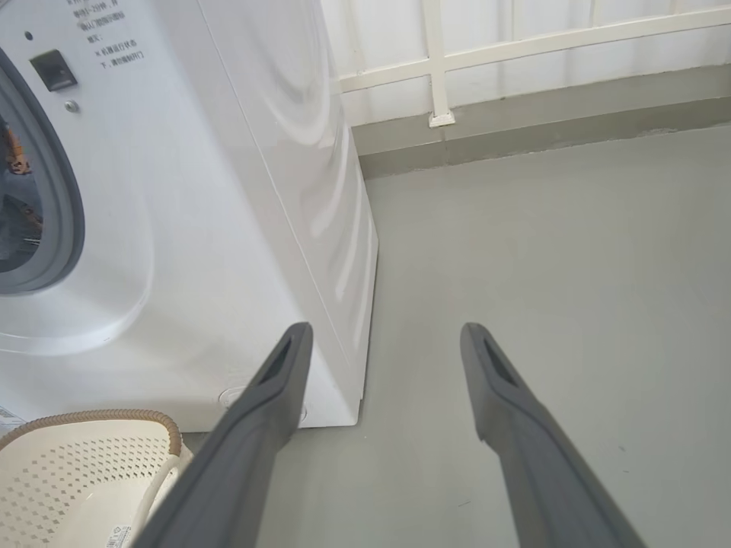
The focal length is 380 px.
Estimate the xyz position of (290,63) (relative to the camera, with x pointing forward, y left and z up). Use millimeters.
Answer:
(348, 70, 198)

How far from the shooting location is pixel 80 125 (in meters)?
0.244

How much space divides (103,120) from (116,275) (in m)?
0.155

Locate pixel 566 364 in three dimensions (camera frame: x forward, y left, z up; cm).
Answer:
(47.5, -26.1, -11.7)

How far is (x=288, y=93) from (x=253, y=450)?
1.113 feet

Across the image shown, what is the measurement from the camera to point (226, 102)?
0.238 m

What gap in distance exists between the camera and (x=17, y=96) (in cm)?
23.4

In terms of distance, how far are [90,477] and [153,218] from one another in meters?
0.436

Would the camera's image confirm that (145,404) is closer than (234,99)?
No

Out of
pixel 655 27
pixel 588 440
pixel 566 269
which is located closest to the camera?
pixel 588 440

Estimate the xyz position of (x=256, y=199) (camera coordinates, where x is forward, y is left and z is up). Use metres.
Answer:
(0.267, 0.077, 0.053)

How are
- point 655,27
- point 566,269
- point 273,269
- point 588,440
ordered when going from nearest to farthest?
1. point 273,269
2. point 588,440
3. point 566,269
4. point 655,27

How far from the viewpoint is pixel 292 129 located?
1.120 ft

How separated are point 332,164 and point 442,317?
289 mm

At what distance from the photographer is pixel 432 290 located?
638 mm

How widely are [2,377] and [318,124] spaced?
0.491m

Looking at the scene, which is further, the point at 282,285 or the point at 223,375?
the point at 223,375

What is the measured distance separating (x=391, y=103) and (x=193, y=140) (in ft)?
2.757

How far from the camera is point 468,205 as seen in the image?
0.801m

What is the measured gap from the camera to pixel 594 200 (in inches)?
28.07

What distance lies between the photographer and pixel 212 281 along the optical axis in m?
0.309

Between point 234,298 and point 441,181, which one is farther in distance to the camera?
point 441,181

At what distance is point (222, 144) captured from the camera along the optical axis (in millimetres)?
233
